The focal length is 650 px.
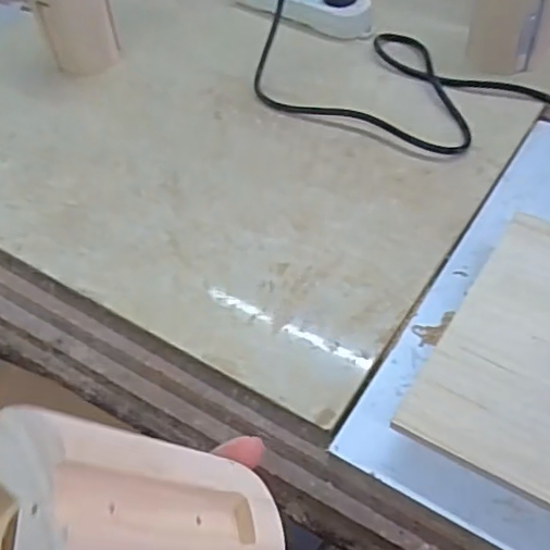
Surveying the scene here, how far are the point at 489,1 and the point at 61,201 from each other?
0.44 m

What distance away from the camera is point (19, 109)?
669 mm

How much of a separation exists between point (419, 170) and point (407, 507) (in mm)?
296

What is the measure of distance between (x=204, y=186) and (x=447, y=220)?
8.23 inches

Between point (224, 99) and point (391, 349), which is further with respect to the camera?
point (224, 99)

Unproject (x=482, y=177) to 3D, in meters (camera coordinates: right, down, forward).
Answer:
(0.179, -0.084, 0.569)

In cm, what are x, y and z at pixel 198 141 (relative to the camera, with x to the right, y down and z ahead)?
(-7.2, -12.5, 61.6)

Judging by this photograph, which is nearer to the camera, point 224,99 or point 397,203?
point 397,203

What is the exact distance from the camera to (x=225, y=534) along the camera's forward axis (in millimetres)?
231

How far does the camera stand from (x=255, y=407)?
451 mm

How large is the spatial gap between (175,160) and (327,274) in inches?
7.64

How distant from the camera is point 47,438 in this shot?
0.637 ft

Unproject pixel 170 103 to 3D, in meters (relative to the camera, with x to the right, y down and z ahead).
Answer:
(-0.106, -0.172, 0.659)

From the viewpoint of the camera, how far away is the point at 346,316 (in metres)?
0.48

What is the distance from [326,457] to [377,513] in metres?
0.05

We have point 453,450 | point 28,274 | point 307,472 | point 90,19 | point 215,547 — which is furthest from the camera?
point 90,19

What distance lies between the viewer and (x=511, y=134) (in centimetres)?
60.3

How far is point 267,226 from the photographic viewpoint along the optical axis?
0.54 metres

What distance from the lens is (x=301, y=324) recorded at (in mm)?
477

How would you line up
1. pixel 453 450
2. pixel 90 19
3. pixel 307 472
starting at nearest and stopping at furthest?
1. pixel 453 450
2. pixel 307 472
3. pixel 90 19

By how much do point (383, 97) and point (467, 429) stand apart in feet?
1.21

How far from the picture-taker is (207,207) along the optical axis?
0.56 meters

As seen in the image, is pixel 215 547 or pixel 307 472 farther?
pixel 307 472
